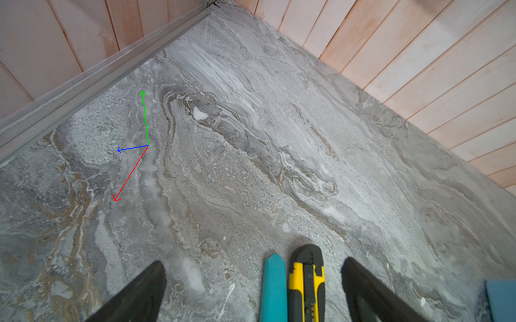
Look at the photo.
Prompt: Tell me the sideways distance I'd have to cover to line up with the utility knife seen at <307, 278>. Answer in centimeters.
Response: right by 5.9

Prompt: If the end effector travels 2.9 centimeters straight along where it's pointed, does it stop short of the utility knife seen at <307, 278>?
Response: Yes.

